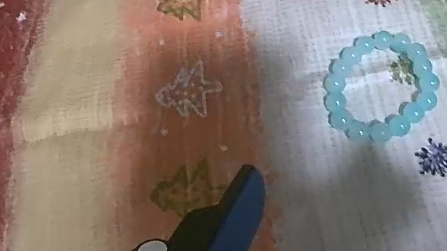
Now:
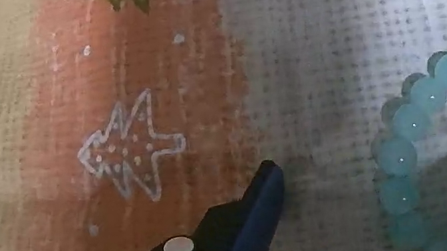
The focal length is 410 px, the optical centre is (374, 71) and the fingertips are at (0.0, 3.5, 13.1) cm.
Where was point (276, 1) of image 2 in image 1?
[270, 11]
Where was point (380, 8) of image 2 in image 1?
[326, 15]
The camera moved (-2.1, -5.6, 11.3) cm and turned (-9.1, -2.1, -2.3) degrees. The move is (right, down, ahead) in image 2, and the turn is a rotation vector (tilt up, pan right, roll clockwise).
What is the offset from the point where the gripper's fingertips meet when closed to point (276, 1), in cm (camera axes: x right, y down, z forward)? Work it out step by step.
Match in image 1: (270, 11)
Lens distortion: small
Without the rotation = (270, 11) rotated by (9.1, 2.1, 2.3) degrees = (286, -61)
Disparity in y = -61 - 1 = -62 px
Pixels from centre = -61 - 71 = -132 px
Depth = (focal length * move down - pixels from centre * move ahead) / disparity = (410 * (-5.6) - (-132) * 11.3) / (-62) = (-2296 - (-1491.6)) / (-62) = -804.4 / (-62) = 13.0 cm
Right of the camera = (x - centre x) * depth / focal length = (276 - 374) * 13.0 / 410 = -3.1 cm
Down from the camera = (y - centre y) * depth / focal length = (1 - 71) * 13.0 / 410 = -2.2 cm
From the fingertips = (right, down, depth) - fingertips = (-3.1, -2.2, 13.0) - (0.0, 3.5, 13.1) = (-3.1, -5.7, -0.1) cm
Would closing now pinch that exact spot? no
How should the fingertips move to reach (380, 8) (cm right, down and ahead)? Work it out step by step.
Match in image 1: (326, 15)
Lens distortion: small
Without the rotation = (326, 15) rotated by (9.1, 2.1, 2.3) degrees = (343, -55)
Disparity in y = -55 - 8 = -63 px
Pixels from centre = -55 - 71 = -126 px
Depth = (focal length * move down - pixels from centre * move ahead) / disparity = (410 * (-5.6) - (-126) * 11.3) / (-63) = (-2296 - (-1423.8)) / (-63) = -872.2 / (-63) = 13.8 cm
Right of the camera = (x - centre x) * depth / focal length = (380 - 374) * 13.8 / 410 = 0.2 cm
Down from the camera = (y - centre y) * depth / focal length = (8 - 71) * 13.8 / 410 = -2.1 cm
From the fingertips = (right, down, depth) - fingertips = (0.2, -2.1, 13.8) - (0.0, 3.5, 13.1) = (0.2, -5.6, 0.7) cm
Would closing now pinch that exact spot? no
